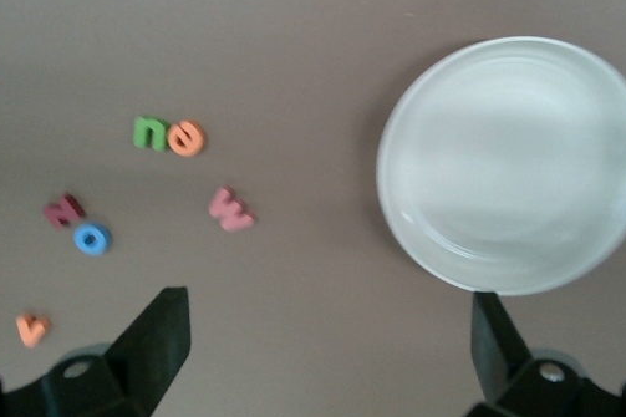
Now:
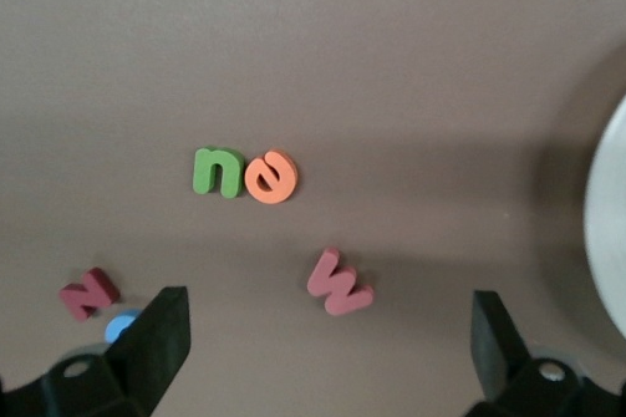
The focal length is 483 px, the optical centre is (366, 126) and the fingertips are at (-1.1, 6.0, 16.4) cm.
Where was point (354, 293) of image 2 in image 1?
[241, 216]
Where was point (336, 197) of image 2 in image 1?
[229, 153]
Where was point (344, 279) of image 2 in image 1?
[234, 207]
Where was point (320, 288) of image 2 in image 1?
[218, 212]
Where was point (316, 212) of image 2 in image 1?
[216, 162]
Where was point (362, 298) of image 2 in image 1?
[247, 220]
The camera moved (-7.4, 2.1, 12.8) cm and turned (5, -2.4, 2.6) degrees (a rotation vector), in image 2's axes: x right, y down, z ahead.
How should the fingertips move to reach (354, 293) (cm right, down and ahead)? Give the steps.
Match in image 1: (241, 216)
Lens distortion: small
Corrected for the turn = (241, 216) rotated by (-5, 2.4, -2.6) degrees = (265, 265)
Shift in x = 265 - 354 = -89 px
Pixels from centre = 265 - 366 = -101 px
Depth = (focal length * move right - pixels from centre * move ahead) / shift = (483 * (-7.4) - (-101) * 12.8) / (-89) = (-3574.2 - (-1292.8)) / (-89) = -2281.4 / (-89) = 25.6 cm
Right of the camera = (x - centre x) * depth / focal length = (354 - 366) * 25.6 / 483 = -0.6 cm
Down from the camera = (y - centre y) * depth / focal length = (293 - 126) * 25.6 / 483 = 8.9 cm
Offset = (right, down, depth) - fingertips = (-0.6, 8.9, 25.6) - (-1.1, 6.0, 16.4) = (0.5, 2.9, 9.2) cm
If I closed now, would that point be between the fingertips? no
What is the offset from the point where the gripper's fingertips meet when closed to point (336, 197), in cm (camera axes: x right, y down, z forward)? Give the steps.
Match in image 1: (229, 153)
Lens distortion: small
Corrected for the turn = (229, 153) rotated by (-5, 2.4, -2.6) degrees = (252, 201)
Shift in x = 252 - 336 = -84 px
Pixels from centre = 252 - 366 = -114 px
Depth = (focal length * move right - pixels from centre * move ahead) / shift = (483 * (-7.4) - (-114) * 12.8) / (-84) = (-3574.2 - (-1459.2)) / (-84) = -2115 / (-84) = 25.2 cm
Right of the camera = (x - centre x) * depth / focal length = (336 - 366) * 25.2 / 483 = -1.6 cm
Down from the camera = (y - centre y) * depth / focal length = (197 - 126) * 25.2 / 483 = 3.7 cm
Offset = (right, down, depth) - fingertips = (-1.6, 3.7, 25.2) - (-1.1, 6.0, 16.4) = (-0.5, -2.3, 8.8) cm
If I closed now, would that point be between the fingertips? no
